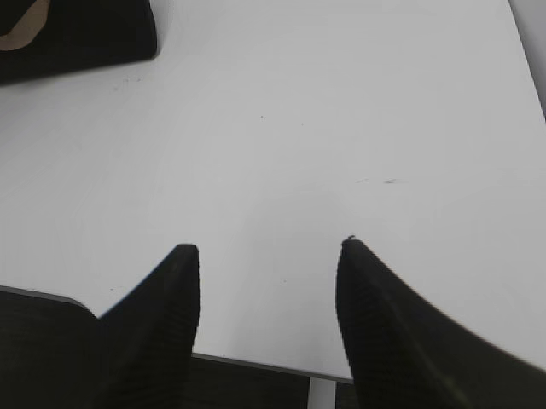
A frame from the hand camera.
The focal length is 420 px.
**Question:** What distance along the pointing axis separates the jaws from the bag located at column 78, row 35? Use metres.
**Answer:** 0.339 metres

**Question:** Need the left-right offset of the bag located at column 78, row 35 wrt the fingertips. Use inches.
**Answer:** 7.1 inches left

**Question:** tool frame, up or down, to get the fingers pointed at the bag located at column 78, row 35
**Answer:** up

